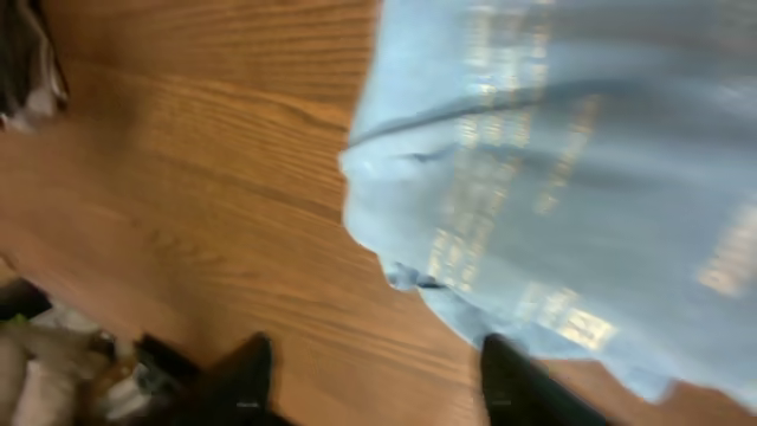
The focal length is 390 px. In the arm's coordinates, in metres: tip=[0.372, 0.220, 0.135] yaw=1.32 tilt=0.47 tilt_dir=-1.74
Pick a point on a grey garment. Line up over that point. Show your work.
Grey garment: pixel (548, 159)
Where the gripper would land: (493, 173)
Offset right in the picture ≈ 0.025 m
Offset up in the picture ≈ 0.011 m
Picture right, in the arm's axes = (cos(yaw), sin(yaw)) = (cos(1.32), sin(1.32)) = (0.248, 0.969)
Picture up, in the arm's axes = (-sin(yaw), cos(yaw)) = (-0.969, 0.248)
Move = offset right · picture right + offset up · picture up = 0.025 · (0.248, 0.969) + 0.011 · (-0.969, 0.248) = (-0.004, 0.027) m
Goal = tip + move = (0.372, 0.220) + (-0.004, 0.027) = (0.368, 0.247) m
Distance to move = √((-0.004)² + 0.027²) = 0.027 m
Lined up already (within 0.02 m)? 0.027 ≥ 0.02, so no
